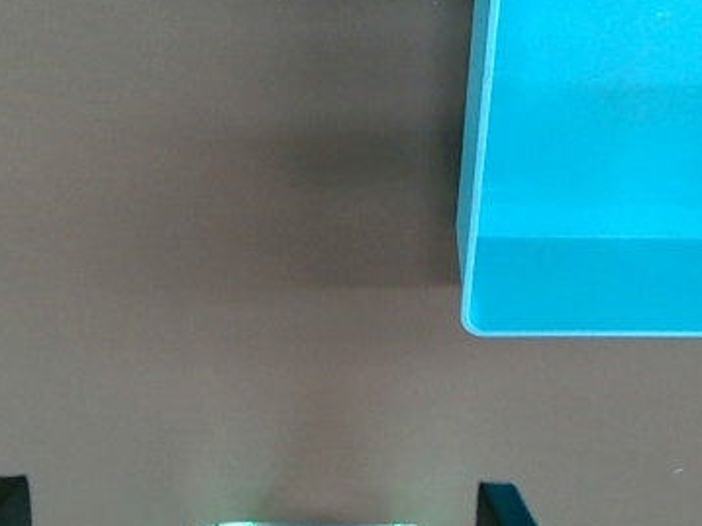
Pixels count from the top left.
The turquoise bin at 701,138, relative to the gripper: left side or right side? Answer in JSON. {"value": "right"}
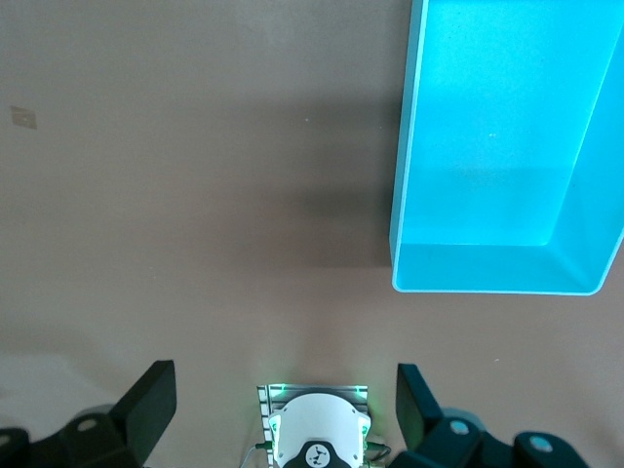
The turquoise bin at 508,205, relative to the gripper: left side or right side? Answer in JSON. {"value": "right"}
